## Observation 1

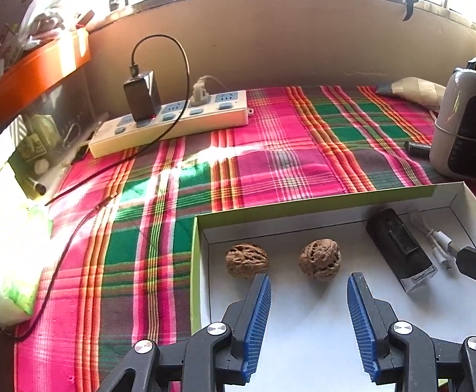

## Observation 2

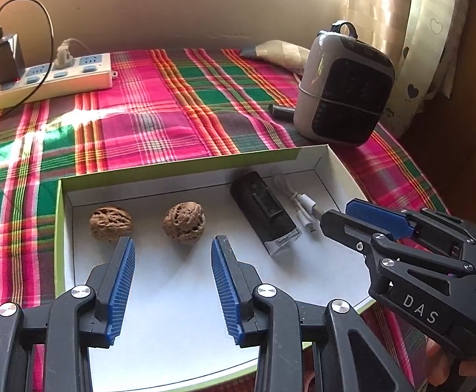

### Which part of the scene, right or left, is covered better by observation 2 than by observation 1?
Right

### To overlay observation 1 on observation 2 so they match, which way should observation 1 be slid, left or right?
Left

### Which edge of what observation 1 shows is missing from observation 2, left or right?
Left

